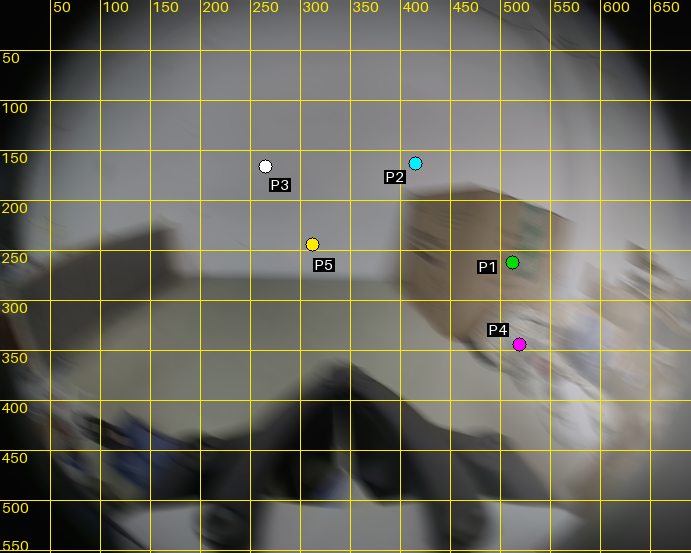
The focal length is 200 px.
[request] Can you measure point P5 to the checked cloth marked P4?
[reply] About 104.2 centimetres
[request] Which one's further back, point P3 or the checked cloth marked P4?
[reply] Point P3
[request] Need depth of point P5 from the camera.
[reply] About 111.6 centimetres
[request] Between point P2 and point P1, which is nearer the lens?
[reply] Point P1
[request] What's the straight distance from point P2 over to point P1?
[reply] About 74.2 centimetres
